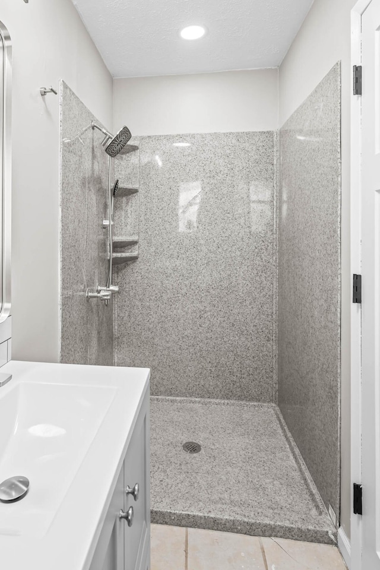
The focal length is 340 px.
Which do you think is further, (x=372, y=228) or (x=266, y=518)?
(x=266, y=518)

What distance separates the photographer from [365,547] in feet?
3.95

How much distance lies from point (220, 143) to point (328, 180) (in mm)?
1173

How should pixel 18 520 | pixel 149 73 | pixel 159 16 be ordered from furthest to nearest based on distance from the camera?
pixel 149 73 → pixel 159 16 → pixel 18 520

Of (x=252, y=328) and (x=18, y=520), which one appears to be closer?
(x=18, y=520)

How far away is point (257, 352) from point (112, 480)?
80.1 inches

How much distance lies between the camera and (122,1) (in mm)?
1678

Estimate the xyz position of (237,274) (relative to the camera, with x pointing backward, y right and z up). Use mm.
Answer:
(-2496, 353, 81)

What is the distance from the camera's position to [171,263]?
2.53 m

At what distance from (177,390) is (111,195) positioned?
151 centimetres

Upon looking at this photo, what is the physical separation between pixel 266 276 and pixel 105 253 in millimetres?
1160

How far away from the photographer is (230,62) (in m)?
2.29

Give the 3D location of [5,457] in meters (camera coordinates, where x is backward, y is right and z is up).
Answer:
(-0.81, -0.44, -0.41)

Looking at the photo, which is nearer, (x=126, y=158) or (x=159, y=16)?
(x=159, y=16)

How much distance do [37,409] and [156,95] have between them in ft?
7.62

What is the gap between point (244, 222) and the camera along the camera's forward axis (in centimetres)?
247

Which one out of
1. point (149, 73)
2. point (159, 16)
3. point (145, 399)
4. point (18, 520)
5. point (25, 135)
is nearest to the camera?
point (18, 520)

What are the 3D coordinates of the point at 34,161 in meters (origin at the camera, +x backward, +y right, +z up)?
(-1.33, -0.61, 0.49)

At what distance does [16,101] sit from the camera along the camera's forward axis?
119 centimetres

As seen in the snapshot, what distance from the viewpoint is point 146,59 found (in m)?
2.23

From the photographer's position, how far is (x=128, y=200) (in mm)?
2525

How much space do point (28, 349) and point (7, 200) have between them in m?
0.56

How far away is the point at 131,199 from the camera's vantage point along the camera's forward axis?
2523 millimetres
